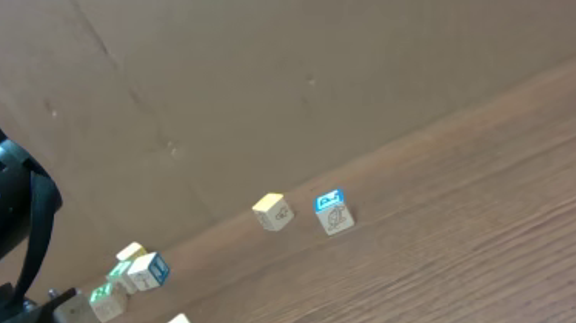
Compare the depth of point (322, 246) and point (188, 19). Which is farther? point (188, 19)
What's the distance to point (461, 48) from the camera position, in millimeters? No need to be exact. 589
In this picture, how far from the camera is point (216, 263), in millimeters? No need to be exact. 563
